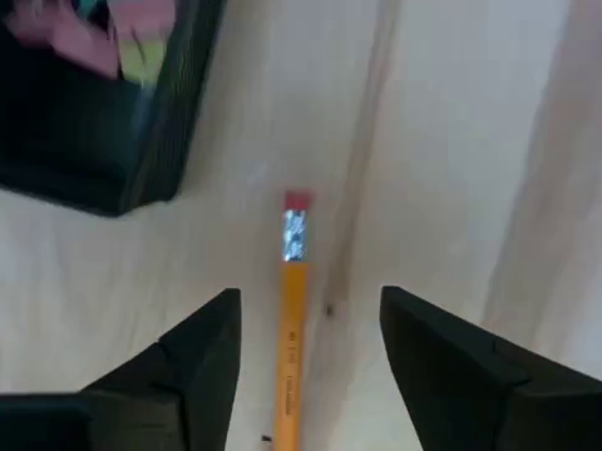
- the spot at column 369, row 194 depth beyond the spot at column 28, row 406: 3 inches
- Euclidean the spot at column 369, row 194–the spot at column 388, row 274: 1 inch
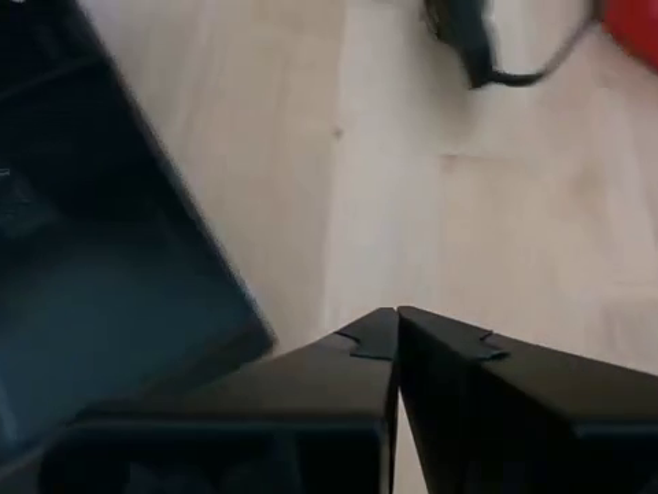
- Euclidean the spot at column 391, row 61–the spot at column 87, row 247: 6 inches
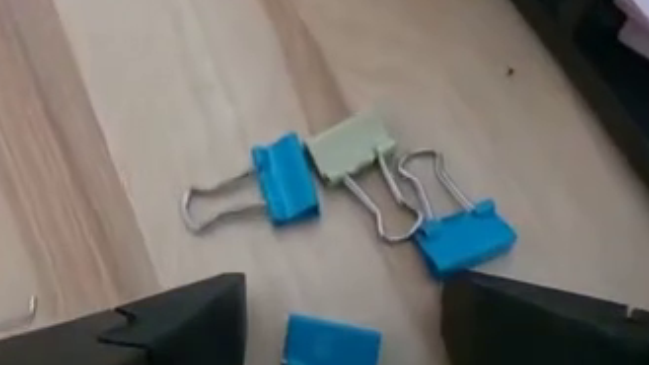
- Euclidean the spot at column 300, row 103–the spot at column 192, row 16: 1 inch
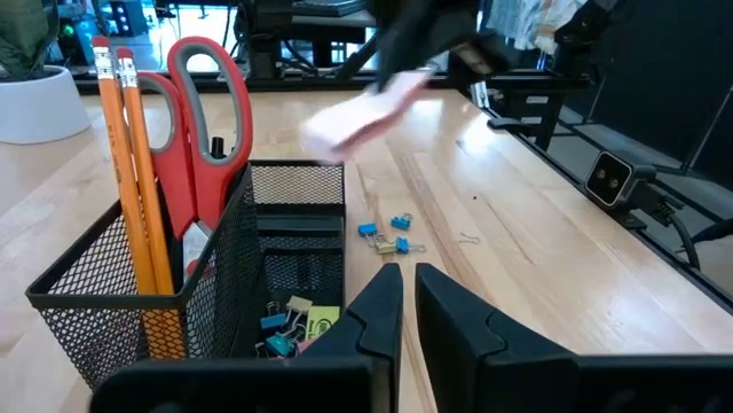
- Euclidean the spot at column 680, row 191–the spot at column 694, row 343: 91 inches
